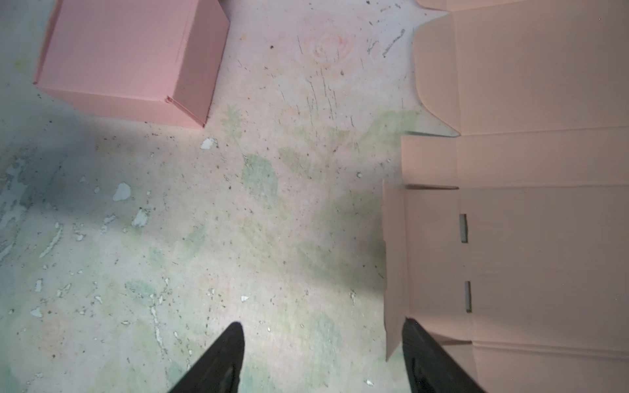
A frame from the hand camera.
Can you measure the blank near [537, 163] to the folded pink box near [133, 58]? Tell me briefly. Best guess: 32.8 centimeters.
Looking at this photo, is the blank near [537, 163] or the folded pink box near [133, 58] farther from where the picture was taken? Tell me briefly. I think the folded pink box.
How far away does the surface at [284, 192] sit from the point where this was shot? Tell me briefly. 19.3 centimeters from the camera.
Let me know whether the surface at [106, 59] is farther from the camera than 50 centimeters. Nope
Estimate how far from the lens the surface at [105, 124] is. Tell me briefly. Somewhere near 23.7 centimeters.
